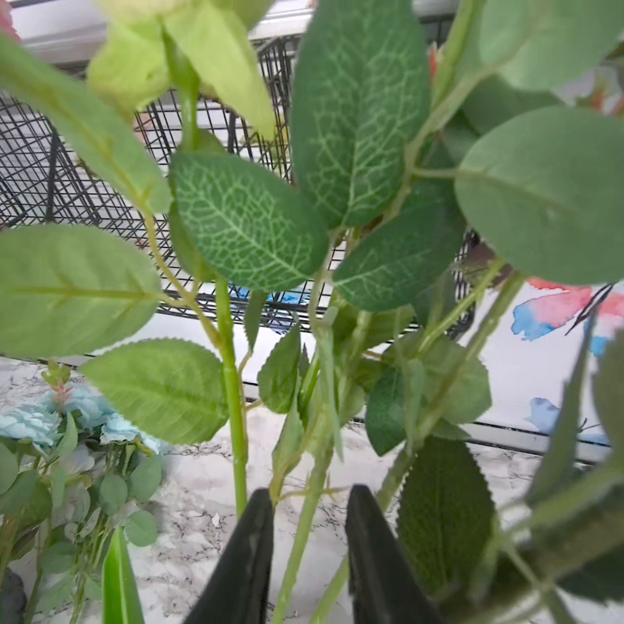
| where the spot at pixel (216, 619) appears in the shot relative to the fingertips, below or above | Below |
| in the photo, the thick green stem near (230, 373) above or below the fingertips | Above |
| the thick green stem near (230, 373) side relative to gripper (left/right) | Left |
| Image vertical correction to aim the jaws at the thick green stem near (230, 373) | Up |
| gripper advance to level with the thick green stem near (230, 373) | 3.7 cm |
